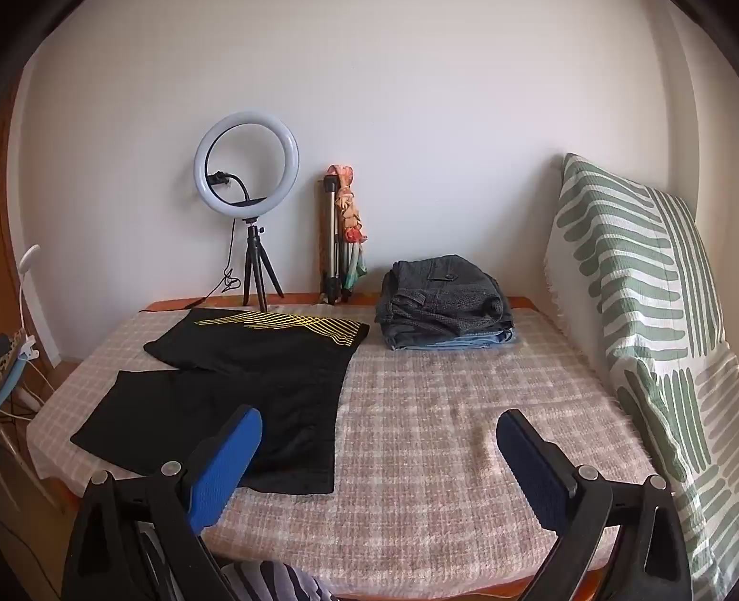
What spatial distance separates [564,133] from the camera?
0.556 metres

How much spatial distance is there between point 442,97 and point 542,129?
0.269m

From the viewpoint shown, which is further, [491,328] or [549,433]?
[491,328]

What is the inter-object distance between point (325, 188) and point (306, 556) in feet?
2.136

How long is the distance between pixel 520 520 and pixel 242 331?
60.7cm

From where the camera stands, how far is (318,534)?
0.770 feet

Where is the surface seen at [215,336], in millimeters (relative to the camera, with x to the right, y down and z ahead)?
(-337, 74, 581)

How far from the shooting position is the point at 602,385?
40.9cm

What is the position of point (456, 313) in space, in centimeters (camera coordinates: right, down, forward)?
(15.2, 2.2, 50.4)

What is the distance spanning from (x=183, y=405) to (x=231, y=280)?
464 mm

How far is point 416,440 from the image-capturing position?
13.98 inches

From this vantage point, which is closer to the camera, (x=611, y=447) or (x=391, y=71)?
(x=611, y=447)

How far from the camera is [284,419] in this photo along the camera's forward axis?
37.9 centimetres

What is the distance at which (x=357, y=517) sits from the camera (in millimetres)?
257

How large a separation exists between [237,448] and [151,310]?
36.64 inches

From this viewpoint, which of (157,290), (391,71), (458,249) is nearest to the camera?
(391,71)

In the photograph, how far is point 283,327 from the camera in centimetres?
61.5

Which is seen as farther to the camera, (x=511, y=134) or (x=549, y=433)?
(x=511, y=134)

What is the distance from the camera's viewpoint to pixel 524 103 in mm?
539

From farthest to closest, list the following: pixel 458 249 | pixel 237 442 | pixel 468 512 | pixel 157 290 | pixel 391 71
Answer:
pixel 157 290 > pixel 458 249 > pixel 391 71 > pixel 468 512 > pixel 237 442

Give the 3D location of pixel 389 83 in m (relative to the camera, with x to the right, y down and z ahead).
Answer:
(0.043, -0.507, 0.550)

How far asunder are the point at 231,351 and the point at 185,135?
1.990 ft

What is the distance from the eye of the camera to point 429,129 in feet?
1.963
